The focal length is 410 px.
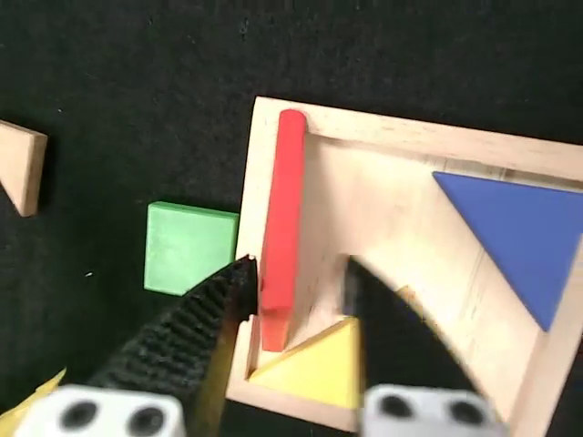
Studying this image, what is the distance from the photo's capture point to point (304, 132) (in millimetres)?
148

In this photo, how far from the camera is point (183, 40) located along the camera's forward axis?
15.4 cm

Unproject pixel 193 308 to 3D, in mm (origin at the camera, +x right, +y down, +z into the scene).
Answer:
(-24, 25, 106)

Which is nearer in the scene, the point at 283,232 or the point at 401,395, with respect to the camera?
the point at 401,395

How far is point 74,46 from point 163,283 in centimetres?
10.2

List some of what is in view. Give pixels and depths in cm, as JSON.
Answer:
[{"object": "yellow triangle", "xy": [319, 365], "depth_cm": 16.8}, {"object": "wooden tray", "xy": [383, 127], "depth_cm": 14.3}]

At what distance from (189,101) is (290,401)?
0.424 ft

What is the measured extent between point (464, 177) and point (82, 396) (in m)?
0.13

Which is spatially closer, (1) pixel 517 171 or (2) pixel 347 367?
(1) pixel 517 171

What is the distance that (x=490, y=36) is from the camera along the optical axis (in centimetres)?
13.2

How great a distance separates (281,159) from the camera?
144mm

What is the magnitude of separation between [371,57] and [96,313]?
0.16m

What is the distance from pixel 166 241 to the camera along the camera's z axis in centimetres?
16.7

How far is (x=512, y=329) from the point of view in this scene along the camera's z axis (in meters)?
0.15

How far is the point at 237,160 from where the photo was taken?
16.1cm

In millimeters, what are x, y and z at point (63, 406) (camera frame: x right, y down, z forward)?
(-40, 35, 74)

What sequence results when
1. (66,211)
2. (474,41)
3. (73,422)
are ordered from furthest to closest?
(66,211), (474,41), (73,422)

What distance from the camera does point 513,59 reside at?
132 millimetres
